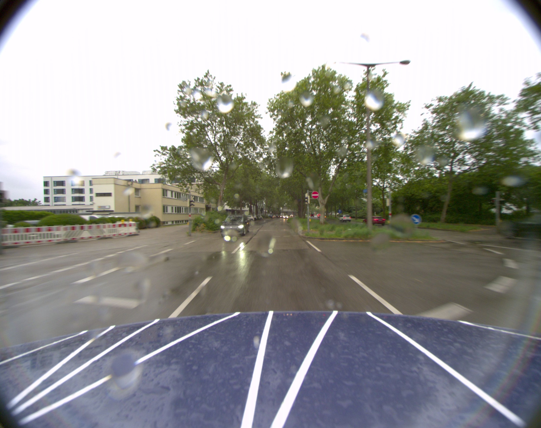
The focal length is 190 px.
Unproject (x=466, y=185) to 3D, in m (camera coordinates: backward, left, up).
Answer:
(-21.51, -22.11, 3.41)

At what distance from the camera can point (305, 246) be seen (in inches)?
361

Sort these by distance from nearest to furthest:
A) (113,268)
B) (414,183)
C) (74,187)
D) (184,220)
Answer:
(113,268), (414,183), (184,220), (74,187)

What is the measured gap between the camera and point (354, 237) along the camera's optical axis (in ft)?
36.3

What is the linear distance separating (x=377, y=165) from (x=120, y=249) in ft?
83.8

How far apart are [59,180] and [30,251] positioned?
313 ft

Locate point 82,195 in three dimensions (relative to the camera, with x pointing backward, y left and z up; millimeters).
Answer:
(-73886, 73611, 8166)

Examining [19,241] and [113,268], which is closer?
[113,268]

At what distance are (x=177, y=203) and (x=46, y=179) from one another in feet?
261

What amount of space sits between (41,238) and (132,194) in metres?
19.0

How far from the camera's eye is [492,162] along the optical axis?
1752 cm

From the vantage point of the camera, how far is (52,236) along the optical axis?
1330 centimetres

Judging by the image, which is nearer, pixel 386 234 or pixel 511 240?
pixel 386 234

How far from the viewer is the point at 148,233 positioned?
17629mm

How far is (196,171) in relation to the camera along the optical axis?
84.4 feet

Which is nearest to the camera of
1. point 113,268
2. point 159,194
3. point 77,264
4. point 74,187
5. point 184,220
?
point 113,268

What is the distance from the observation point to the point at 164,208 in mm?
32977

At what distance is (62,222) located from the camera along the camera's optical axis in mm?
13779

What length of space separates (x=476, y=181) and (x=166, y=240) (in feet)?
107

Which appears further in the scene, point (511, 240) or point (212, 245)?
point (511, 240)

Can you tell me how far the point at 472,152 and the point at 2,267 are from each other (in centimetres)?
3236

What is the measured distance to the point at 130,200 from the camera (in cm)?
2983

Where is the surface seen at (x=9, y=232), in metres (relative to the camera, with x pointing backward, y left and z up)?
(-10.17, 14.03, -0.87)
